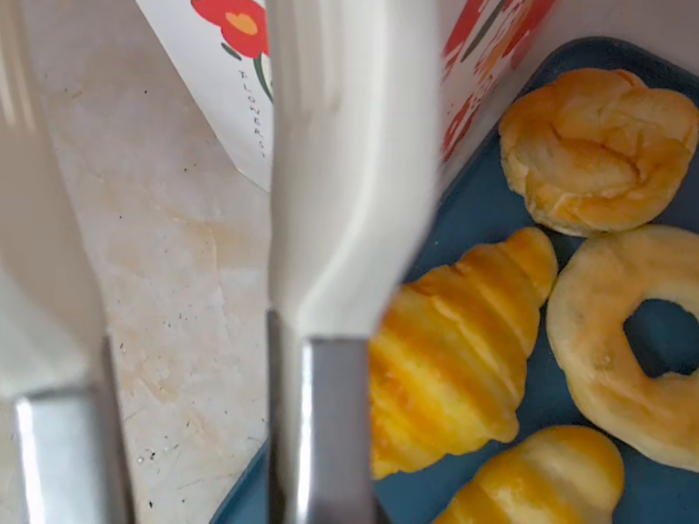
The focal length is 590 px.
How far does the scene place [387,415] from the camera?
0.320m

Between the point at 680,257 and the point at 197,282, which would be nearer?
the point at 680,257

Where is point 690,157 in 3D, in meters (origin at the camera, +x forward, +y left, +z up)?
(0.339, -0.165, 0.053)

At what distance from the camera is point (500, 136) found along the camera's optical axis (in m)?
0.356

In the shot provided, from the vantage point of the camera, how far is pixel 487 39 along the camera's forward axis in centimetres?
24.4

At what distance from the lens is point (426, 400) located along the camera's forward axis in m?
0.313

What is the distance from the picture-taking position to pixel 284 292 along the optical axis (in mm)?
62

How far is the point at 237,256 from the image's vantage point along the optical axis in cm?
37.6

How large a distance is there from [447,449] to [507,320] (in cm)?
6.5

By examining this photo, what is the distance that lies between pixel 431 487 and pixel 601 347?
0.353ft

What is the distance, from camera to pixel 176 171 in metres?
0.386

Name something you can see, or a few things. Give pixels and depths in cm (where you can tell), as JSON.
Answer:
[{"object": "ring doughnut", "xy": [674, 349]}, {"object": "round bun", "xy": [601, 149], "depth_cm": 33.0}]

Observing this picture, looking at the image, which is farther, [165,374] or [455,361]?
[165,374]

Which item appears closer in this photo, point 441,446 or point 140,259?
point 441,446

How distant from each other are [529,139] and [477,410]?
0.435 feet

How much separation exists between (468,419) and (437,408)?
0.045 feet

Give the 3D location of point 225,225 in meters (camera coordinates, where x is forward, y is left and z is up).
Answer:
(0.380, 0.081, 0.022)

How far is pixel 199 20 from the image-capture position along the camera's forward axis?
18.2cm
